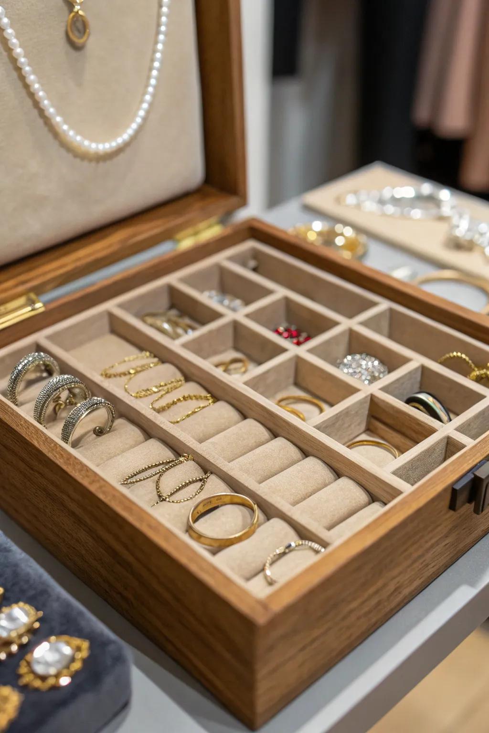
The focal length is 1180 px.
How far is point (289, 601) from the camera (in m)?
0.307
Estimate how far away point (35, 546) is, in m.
0.385
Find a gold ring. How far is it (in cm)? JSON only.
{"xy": [221, 503], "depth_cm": 36.6}
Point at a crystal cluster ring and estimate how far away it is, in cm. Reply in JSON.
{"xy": [56, 392], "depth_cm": 38.6}
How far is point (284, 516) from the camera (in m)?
0.353
